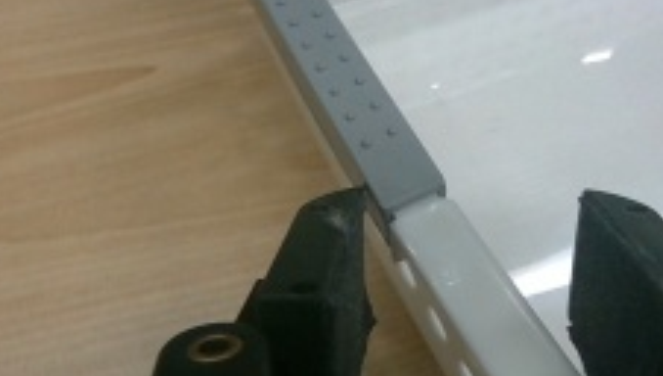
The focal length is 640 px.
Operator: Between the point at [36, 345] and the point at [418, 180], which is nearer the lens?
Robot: the point at [418, 180]
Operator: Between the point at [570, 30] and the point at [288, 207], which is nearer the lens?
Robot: the point at [288, 207]
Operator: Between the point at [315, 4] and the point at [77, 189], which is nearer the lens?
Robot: the point at [315, 4]
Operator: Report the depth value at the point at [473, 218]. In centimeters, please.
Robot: 18.3 centimetres
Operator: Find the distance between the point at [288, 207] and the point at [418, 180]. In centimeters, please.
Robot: 8.0 centimetres
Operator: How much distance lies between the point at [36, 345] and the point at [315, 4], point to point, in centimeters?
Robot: 11.2 centimetres
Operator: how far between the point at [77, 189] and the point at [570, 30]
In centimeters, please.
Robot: 17.2 centimetres
